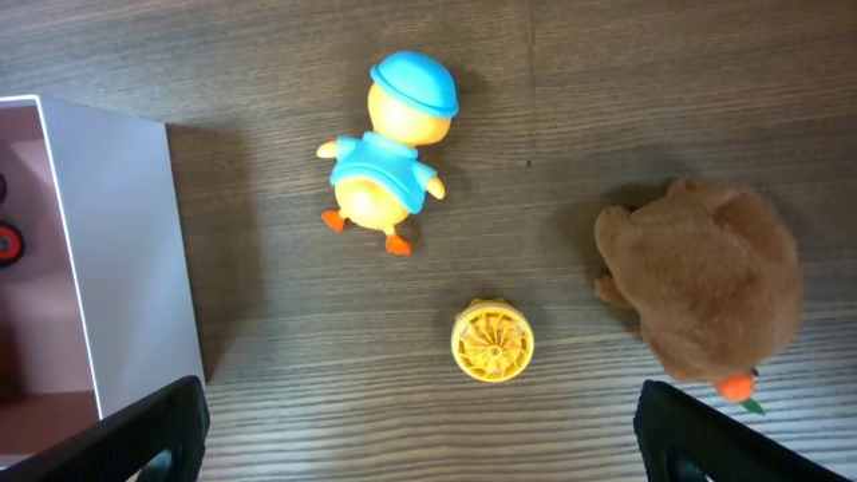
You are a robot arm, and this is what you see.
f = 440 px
[request] lateral offset of the duck @ (x=382, y=181) from the gripper fingers?
[A] 2.4 centimeters to the right
[B] 2.4 centimeters to the left
[reply] B
[request] Must the end effector translate rightward to align with the round yellow ribbed toy @ (x=492, y=334)?
[A] No
[B] Yes
[reply] B
[request] Sideways, where's the blue hat @ (x=411, y=75) compared to the fingertips? I need it in cm.
[reply] 0.8 centimeters to the left
[request] the brown plush toy @ (x=700, y=252) less than 20 centimeters from the end effector fingertips
[A] No
[B] Yes
[reply] B
[request] How much farther forward along the tool axis is the round yellow ribbed toy @ (x=492, y=334) than the fingertips?
[A] 24.7 centimeters
[B] 40.7 centimeters
[C] 14.9 centimeters
[reply] C
[request] What's the along-axis gap between the gripper tips and the blue hat @ (x=411, y=75)?
[A] 17.9 centimeters
[B] 37.5 centimeters
[C] 78.5 centimeters
[reply] A
